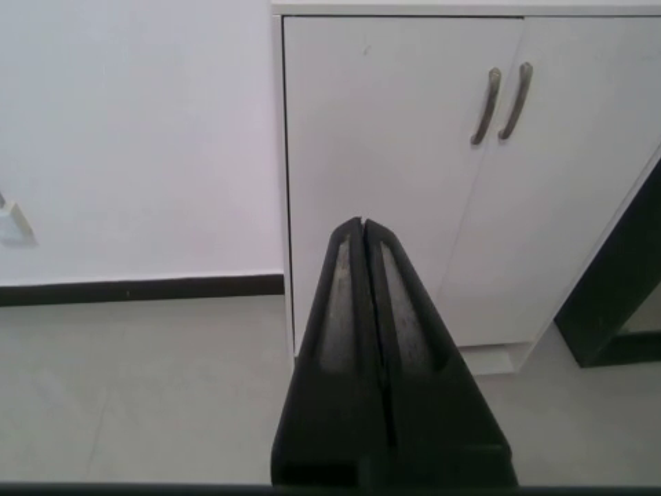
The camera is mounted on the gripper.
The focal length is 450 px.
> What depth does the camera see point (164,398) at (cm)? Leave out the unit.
107.6
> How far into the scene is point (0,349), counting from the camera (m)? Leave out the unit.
1.138
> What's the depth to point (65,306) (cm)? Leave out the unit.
122.6
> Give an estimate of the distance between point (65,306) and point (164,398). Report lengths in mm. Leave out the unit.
415
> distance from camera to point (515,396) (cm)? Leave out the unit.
112.7
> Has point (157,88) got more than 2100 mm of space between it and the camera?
no
